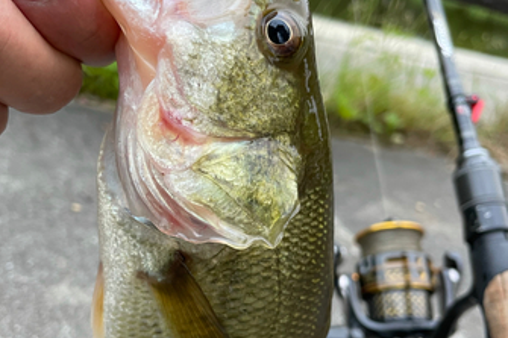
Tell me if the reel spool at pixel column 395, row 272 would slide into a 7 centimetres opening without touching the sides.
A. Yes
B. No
A
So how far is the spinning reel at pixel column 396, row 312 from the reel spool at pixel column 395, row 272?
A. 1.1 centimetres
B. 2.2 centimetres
B
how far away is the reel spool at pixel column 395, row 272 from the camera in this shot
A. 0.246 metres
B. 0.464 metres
B
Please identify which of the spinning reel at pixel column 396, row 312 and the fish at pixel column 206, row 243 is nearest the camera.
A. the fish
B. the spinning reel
A
